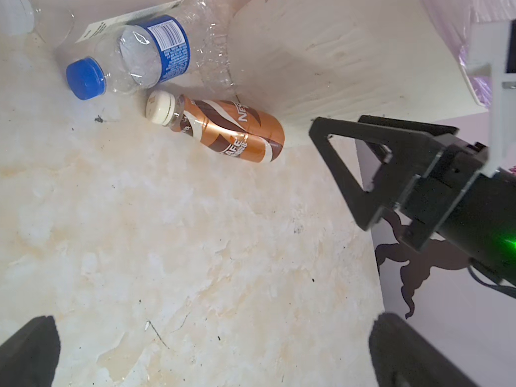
### In a horizontally mirrored copy of this shot, the brown-labelled bottle at (231, 128) sits on which side of the white cap at (10, 6), right or left?
left

### In a mirrored copy of this image, which would be further left, the brown-labelled bottle at (231, 128) or the white cap at (10, 6)?
the brown-labelled bottle

